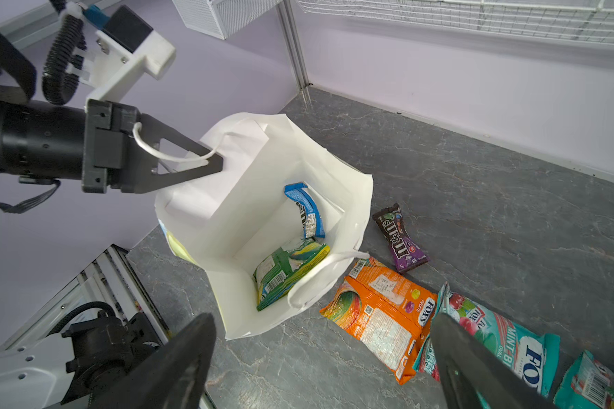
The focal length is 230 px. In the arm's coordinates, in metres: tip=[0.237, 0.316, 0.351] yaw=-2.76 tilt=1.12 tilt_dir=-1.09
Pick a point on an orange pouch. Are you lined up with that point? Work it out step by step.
Orange pouch: at (382, 308)
Where the gripper would land, going straight down: (365, 369)
Error right in the picture: about 0.036 m
Error up in the picture: about 0.073 m
Picture right, in the arm's axes = (cos(yaw), sin(yaw)) = (cos(-2.76), sin(-2.76)) = (-0.928, -0.372)
Picture up, in the arm's axes = (-sin(yaw), cos(yaw)) = (0.372, -0.928)
Move = error right * picture right + error up * picture up = 0.036 * (-0.928, -0.372) + 0.073 * (0.372, -0.928) = (-0.006, -0.081) m
New position = tip + move = (0.237, 0.316) + (-0.006, -0.081) = (0.231, 0.235) m
Length of the move = sqrt((-0.006)^2 + (-0.081)^2) = 0.081 m
Lined up (within 0.02 m)? 0.081 >= 0.02, so no
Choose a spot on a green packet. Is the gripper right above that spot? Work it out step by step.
Green packet: at (292, 260)
Where the gripper would land, going straight down: (365, 369)
Error right in the picture: about -0.100 m
Error up in the picture: about 0.133 m
Picture right, in the arm's axes = (cos(yaw), sin(yaw)) = (cos(-2.76), sin(-2.76)) = (-0.928, -0.372)
Picture up, in the arm's axes = (-sin(yaw), cos(yaw)) = (0.372, -0.928)
Move = error right * picture right + error up * picture up = -0.100 * (-0.928, -0.372) + 0.133 * (0.372, -0.928) = (0.142, -0.086) m
New position = tip + move = (0.237, 0.316) + (0.142, -0.086) = (0.379, 0.230) m
Length of the move = sqrt(0.142^2 + (-0.086)^2) = 0.166 m
Lined up (within 0.02 m)? 0.166 >= 0.02, so no
